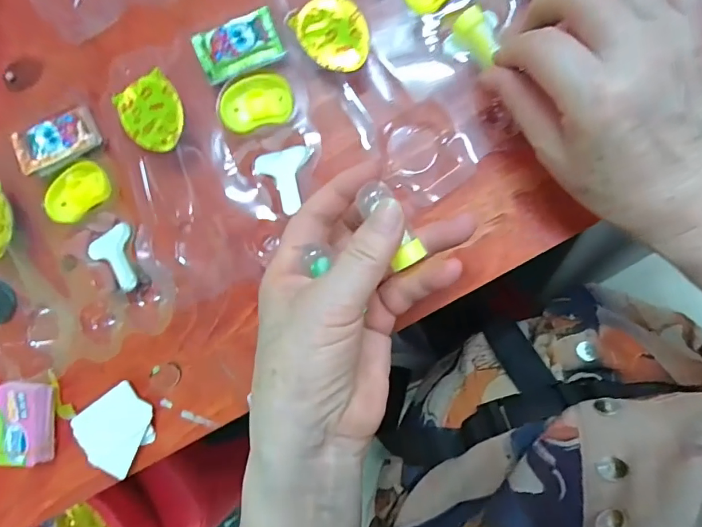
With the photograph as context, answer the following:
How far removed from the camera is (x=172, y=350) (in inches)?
12.00

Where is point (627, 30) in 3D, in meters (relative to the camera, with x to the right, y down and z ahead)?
(0.121, -0.102, 0.195)

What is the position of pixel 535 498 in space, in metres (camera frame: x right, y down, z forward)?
(0.080, 0.102, 0.194)

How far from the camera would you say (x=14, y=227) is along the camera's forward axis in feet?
0.997

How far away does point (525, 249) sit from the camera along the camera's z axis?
11.02 inches

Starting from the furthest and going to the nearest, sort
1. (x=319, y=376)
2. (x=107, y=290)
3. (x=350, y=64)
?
(x=107, y=290), (x=350, y=64), (x=319, y=376)

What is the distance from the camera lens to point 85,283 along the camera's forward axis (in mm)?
301

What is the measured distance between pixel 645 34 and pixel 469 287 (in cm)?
15.5

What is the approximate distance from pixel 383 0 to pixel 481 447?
283 mm

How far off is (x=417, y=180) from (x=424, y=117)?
4.2 cm

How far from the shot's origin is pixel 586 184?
0.222m

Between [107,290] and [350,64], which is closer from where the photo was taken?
[350,64]

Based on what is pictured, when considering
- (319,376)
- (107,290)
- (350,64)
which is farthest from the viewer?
(107,290)

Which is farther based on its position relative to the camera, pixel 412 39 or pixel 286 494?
pixel 412 39

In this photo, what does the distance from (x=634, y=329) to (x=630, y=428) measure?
5.25 inches

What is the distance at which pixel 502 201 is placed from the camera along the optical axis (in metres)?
0.282

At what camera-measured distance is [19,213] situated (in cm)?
30.4

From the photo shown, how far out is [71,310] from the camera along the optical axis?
29.5 cm

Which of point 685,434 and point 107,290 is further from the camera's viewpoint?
point 107,290

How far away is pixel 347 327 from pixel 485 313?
0.447 meters

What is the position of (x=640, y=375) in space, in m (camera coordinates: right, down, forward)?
(0.188, 0.073, 0.289)

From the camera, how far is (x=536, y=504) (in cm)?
19.2

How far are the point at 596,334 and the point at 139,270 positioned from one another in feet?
1.002
